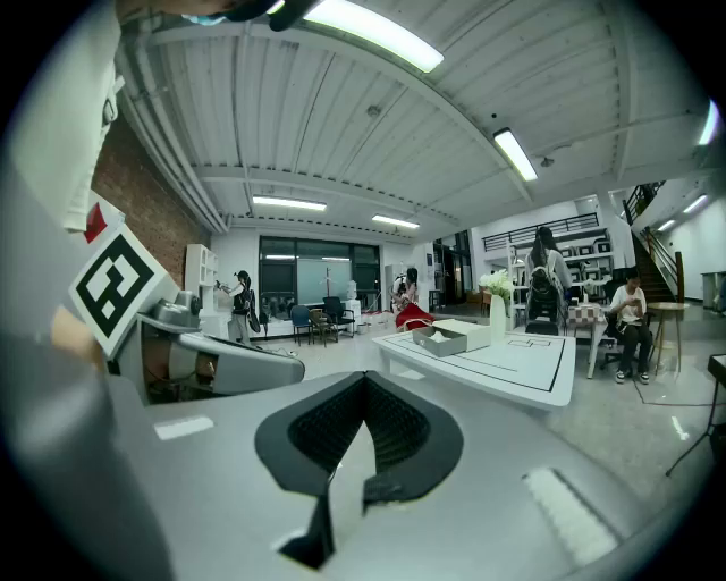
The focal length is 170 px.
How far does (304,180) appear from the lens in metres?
2.287

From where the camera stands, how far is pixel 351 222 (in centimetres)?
432.4

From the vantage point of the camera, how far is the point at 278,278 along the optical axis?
161.38 inches

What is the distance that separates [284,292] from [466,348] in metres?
4.338

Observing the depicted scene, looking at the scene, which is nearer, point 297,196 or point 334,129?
point 334,129

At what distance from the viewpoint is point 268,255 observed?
13.162 ft

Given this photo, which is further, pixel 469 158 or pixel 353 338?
pixel 353 338

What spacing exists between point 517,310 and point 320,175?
4509 millimetres

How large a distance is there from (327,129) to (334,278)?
3.647 m

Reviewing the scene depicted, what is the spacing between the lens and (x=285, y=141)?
159.1 centimetres

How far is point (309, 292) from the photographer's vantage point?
175.04 inches

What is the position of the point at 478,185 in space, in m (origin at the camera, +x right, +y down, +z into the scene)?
(2.006, -1.816, 2.466)

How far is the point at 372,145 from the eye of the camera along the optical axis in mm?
1801

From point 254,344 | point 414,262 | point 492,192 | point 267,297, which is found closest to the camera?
point 492,192

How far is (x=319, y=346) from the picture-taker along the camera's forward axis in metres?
3.220

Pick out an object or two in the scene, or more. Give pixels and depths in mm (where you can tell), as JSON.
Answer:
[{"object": "open shallow box", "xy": [455, 337]}, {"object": "white table", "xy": [515, 369], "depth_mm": 376}]

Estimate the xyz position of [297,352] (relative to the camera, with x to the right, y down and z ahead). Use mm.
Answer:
(-1231, 1183, 2886)

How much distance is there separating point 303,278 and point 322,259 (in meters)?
0.764
